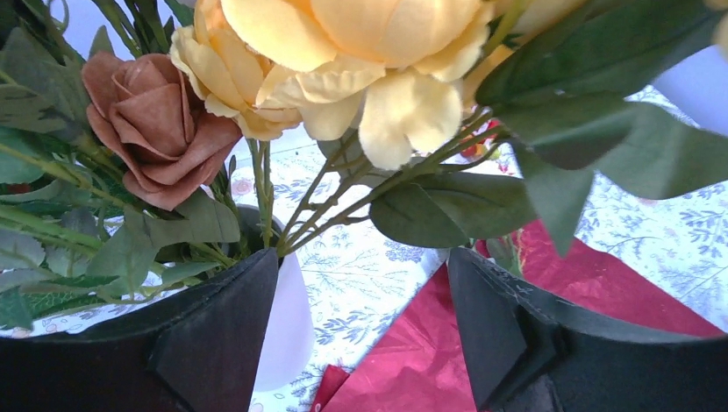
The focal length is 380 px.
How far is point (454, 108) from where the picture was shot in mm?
89

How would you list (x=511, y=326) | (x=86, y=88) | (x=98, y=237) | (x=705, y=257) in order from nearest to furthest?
(x=511, y=326) < (x=86, y=88) < (x=98, y=237) < (x=705, y=257)

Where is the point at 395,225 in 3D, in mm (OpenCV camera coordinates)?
(12, 8, 151)

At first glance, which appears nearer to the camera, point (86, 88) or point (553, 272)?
point (86, 88)

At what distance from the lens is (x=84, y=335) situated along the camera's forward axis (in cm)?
6.7

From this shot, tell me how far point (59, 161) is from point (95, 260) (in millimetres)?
47

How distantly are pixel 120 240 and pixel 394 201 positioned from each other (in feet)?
0.358

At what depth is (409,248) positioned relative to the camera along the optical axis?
0.487 metres

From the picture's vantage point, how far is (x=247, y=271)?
0.378 feet

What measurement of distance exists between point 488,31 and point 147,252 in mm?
151

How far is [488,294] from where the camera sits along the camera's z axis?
0.329ft

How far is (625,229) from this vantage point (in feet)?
1.783

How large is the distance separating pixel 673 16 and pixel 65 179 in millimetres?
171

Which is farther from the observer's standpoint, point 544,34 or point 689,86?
point 689,86

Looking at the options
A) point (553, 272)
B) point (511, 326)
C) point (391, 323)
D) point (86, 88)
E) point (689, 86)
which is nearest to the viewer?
point (511, 326)

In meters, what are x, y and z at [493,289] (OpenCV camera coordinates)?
(0.034, 0.022, 0.097)

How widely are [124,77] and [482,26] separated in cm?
10.9

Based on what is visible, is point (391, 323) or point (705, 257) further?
point (705, 257)

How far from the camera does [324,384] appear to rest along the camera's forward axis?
37.9cm

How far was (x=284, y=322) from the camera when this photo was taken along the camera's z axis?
274 mm

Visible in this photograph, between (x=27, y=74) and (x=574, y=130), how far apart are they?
140mm

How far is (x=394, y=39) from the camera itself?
0.273 feet

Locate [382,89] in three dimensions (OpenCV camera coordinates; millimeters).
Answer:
(5, -29, 94)
